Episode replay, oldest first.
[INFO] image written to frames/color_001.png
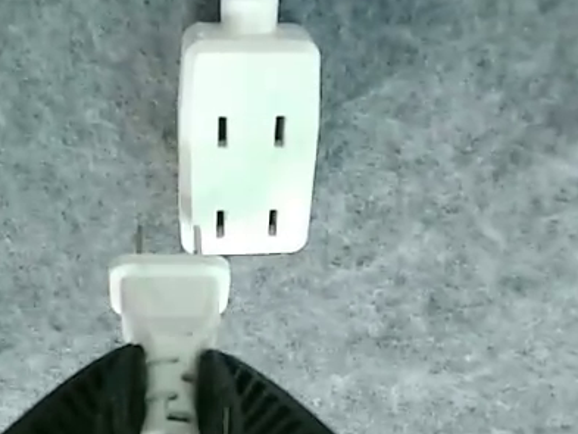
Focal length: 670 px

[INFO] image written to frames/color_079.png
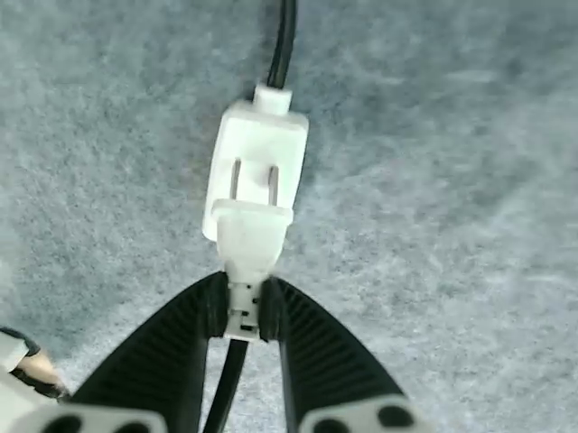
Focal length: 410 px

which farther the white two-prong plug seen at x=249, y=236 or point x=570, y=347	Point x=570, y=347
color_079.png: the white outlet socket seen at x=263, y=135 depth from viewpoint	0.137 meters
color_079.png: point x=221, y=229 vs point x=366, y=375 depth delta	0.040 meters
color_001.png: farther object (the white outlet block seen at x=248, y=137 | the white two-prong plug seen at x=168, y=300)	The white outlet block
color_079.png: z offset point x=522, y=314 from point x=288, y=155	0.066 meters
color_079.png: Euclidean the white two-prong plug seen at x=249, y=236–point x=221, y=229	0.009 meters
